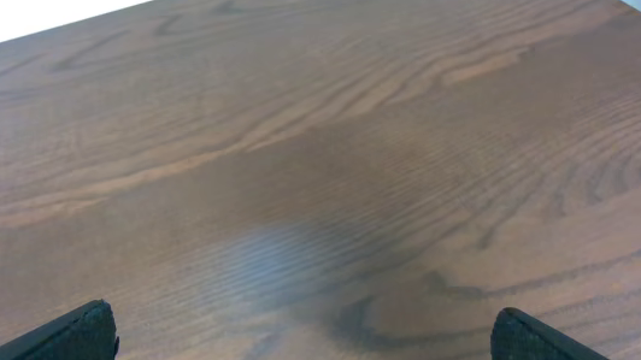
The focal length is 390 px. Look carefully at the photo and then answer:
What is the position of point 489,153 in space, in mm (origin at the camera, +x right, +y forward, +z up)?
(158, 376, 25)

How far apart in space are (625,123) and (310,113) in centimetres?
30.7

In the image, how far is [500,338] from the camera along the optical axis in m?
0.092

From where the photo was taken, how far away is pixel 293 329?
28.6 centimetres

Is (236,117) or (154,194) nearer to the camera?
(154,194)

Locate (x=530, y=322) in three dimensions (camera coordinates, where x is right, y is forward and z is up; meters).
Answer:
(0.045, 0.084, -0.030)

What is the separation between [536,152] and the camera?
1.228ft

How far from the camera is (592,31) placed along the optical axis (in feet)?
1.565

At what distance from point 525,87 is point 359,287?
0.288m

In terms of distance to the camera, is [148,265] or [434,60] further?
[434,60]

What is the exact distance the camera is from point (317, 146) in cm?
39.1

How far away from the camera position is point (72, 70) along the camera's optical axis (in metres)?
0.487

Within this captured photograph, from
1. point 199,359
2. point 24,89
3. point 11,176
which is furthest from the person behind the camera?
point 24,89

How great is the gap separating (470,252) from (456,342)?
0.243 ft

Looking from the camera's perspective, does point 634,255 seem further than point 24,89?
No

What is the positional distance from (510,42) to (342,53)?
0.641 ft

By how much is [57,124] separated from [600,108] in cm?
57.9

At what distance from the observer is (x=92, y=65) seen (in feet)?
1.612

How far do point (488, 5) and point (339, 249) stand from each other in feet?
1.304

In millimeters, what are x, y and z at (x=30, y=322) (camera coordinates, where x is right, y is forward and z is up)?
(-233, 296, -114)

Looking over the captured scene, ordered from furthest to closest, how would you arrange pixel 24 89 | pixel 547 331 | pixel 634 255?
pixel 24 89, pixel 634 255, pixel 547 331

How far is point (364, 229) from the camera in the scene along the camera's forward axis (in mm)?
334

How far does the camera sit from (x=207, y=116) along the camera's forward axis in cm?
42.4
